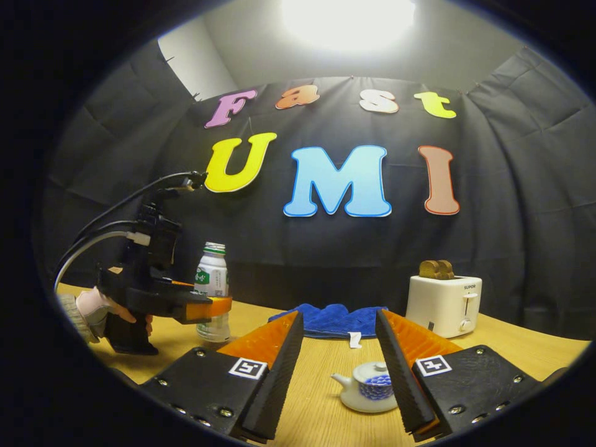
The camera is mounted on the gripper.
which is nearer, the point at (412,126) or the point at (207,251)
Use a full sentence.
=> Of the point at (412,126) and the point at (207,251), the camera is closer to the point at (207,251).
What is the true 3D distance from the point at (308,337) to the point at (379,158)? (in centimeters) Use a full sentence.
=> As the crow flies, the point at (308,337) to the point at (379,158) is 76.6 centimeters.
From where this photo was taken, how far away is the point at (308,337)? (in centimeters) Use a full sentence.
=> Relative to the camera, the point at (308,337) sits at a depth of 40.7 centimeters.
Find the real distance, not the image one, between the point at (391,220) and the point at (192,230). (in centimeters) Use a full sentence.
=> A string stretched from the point at (391,220) to the point at (192,230) would measure 79.1 centimeters.
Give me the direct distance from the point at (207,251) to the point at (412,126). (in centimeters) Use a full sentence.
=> From the point at (207,251) to the point at (412,126) it is 104.5 centimeters.
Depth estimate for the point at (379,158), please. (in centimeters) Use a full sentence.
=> The distance between the lens and the point at (379,158) is 73.0 centimeters.
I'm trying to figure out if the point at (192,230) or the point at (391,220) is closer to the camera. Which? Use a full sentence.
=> Comparing the point at (192,230) with the point at (391,220), the nearer to the camera is the point at (391,220).
